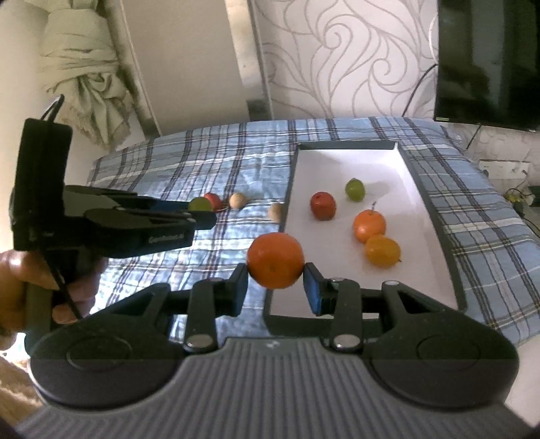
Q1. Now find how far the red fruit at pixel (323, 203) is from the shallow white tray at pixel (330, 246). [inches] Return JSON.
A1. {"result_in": 2.0}

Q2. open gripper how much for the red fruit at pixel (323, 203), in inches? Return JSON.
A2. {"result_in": 1.3}

